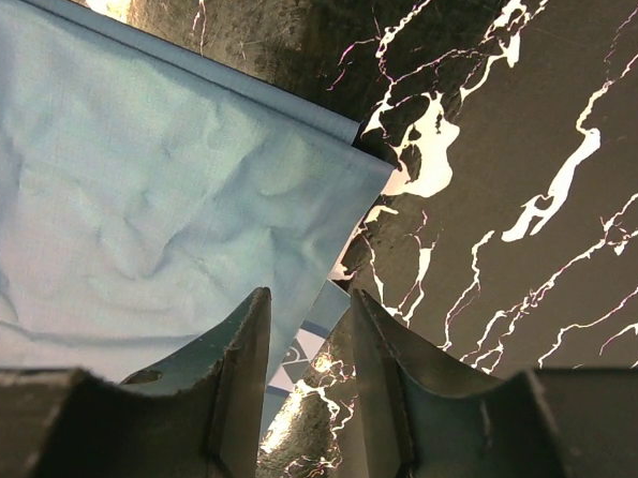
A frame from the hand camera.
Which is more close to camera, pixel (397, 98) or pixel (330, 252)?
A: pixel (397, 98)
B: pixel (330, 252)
A
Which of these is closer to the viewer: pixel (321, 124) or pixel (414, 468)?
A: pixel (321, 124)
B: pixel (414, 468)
B
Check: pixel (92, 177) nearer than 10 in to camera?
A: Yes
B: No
A
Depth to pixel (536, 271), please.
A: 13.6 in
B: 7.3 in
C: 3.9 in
B
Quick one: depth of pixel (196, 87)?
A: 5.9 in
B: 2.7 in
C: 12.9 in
A
